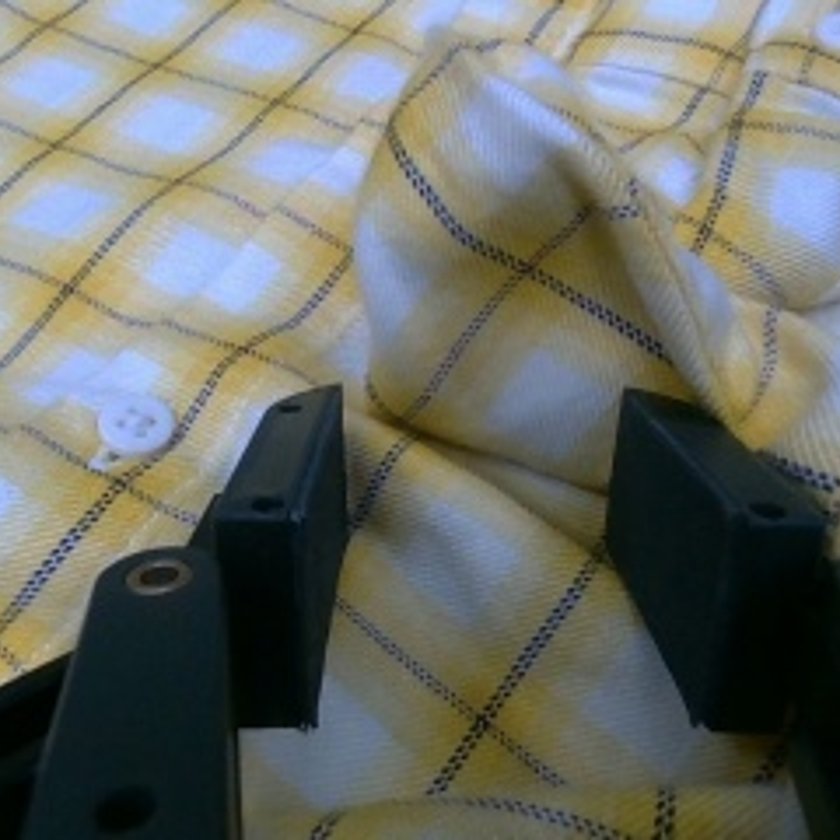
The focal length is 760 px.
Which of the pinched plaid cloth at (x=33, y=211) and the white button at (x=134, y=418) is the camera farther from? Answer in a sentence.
Of the pinched plaid cloth at (x=33, y=211) and the white button at (x=134, y=418), the camera is farther from the pinched plaid cloth.

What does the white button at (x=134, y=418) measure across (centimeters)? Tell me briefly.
The white button at (x=134, y=418) measures 1 centimeter across.

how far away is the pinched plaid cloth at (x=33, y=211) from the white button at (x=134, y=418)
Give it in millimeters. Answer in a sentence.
The estimated distance from the pinched plaid cloth at (x=33, y=211) to the white button at (x=134, y=418) is 53 millimeters.

